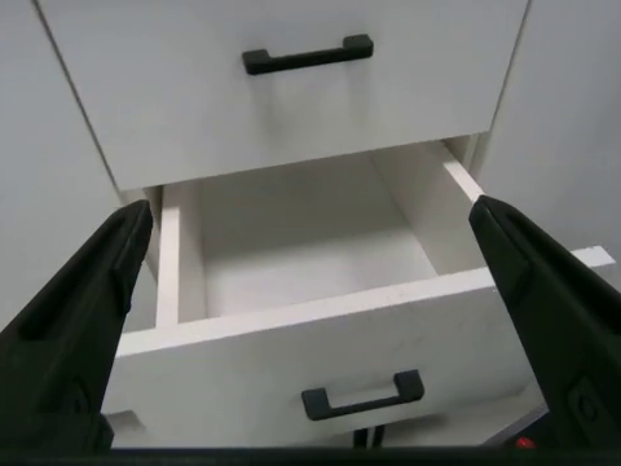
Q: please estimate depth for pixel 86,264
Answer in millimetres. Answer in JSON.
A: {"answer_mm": 95}
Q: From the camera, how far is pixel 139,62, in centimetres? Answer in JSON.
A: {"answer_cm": 31.3}
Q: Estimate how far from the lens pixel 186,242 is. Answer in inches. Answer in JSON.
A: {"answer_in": 16.8}
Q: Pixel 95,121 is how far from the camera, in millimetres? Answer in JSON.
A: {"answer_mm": 333}
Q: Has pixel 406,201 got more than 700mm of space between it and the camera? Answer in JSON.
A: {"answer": false}
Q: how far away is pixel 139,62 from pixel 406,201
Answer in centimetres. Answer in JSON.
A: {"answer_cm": 37.6}
